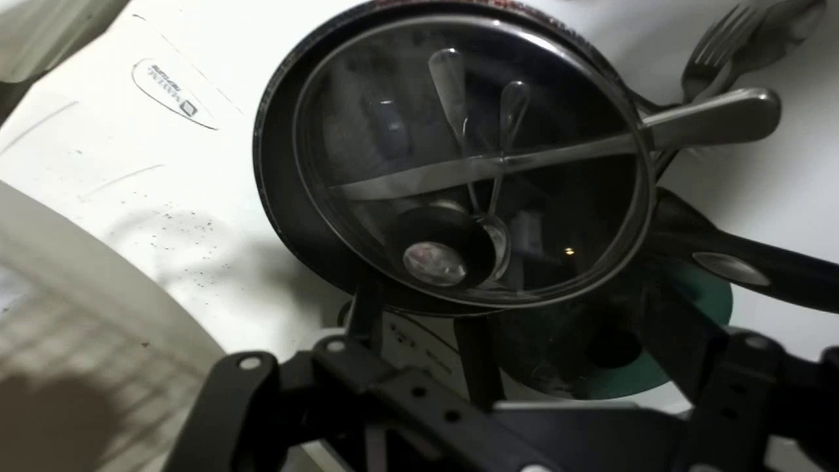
width (the dark knob located at <436, 259>): 49 millimeters
camera range to the knife handle located at <715, 124>: 197 millimeters
camera depth of the lid located at <583, 217>: 252 millimeters
direct distance the dark knob located at <436, 259>–the lid located at <583, 217>: 88 millimeters
